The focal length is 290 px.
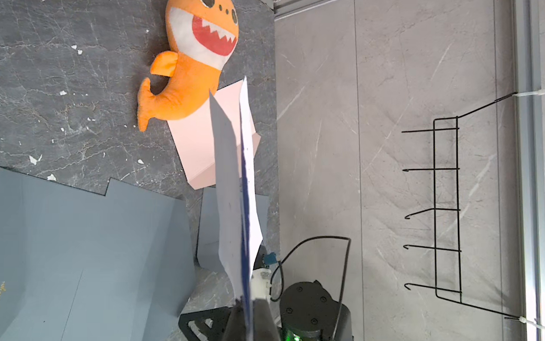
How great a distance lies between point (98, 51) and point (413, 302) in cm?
73.9

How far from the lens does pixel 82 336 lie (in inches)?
12.84

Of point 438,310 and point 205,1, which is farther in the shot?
point 438,310

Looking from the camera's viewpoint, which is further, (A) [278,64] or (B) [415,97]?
(A) [278,64]

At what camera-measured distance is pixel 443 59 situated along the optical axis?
2.004 feet

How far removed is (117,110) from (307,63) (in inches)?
21.01

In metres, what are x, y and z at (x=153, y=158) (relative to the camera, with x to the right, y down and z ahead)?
(-0.175, -0.017, 0.408)

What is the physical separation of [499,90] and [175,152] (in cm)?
60.0

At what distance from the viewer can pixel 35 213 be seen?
0.927 feet

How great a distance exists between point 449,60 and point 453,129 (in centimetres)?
13.1

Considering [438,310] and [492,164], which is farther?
[438,310]

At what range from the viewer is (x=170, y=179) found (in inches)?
17.07

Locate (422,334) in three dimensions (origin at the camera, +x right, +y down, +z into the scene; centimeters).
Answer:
(32.0, 32.9, 66.5)

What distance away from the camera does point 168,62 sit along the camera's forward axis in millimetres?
391

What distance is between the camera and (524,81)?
530mm

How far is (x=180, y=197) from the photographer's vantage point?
45.3 cm

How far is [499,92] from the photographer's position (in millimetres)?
570

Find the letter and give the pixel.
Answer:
(233, 179)
